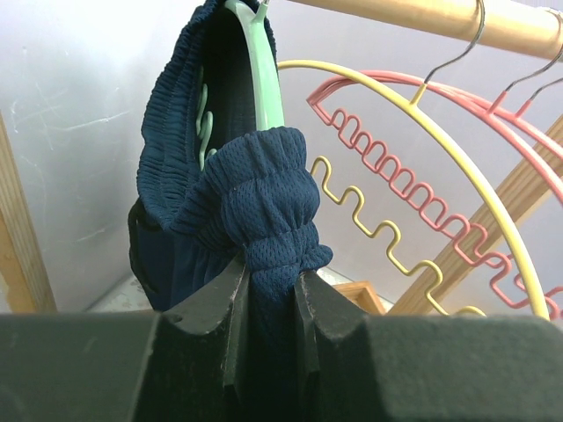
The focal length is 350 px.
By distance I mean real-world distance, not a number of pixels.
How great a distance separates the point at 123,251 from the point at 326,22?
1.777 feet

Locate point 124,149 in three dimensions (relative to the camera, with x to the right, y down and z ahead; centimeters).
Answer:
(-22.6, -9.8, 51.6)

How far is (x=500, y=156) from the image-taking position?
1.807 feet

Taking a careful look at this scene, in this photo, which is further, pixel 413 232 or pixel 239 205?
pixel 413 232

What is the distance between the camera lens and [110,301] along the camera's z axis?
24.22 inches

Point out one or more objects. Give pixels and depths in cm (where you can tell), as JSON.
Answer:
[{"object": "green hanger", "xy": [262, 79]}, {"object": "shorts", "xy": [265, 202], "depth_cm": 10.7}]

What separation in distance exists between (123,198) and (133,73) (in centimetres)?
20.7

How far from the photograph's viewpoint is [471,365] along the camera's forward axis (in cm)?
3.1

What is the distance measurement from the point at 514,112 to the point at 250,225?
572 millimetres

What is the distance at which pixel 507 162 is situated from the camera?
0.550 m

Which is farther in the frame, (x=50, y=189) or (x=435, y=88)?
(x=50, y=189)

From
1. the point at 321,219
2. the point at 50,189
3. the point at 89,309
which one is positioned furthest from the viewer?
the point at 321,219

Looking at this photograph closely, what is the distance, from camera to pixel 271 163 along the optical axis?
4.36 inches

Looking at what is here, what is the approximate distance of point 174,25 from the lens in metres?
0.491

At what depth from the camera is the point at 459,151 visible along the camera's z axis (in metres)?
0.242

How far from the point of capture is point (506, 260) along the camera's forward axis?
303 millimetres

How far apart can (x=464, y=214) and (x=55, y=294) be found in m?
0.703

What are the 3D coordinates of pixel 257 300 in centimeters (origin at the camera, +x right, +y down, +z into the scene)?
(-0.5, 2.6, 10.6)
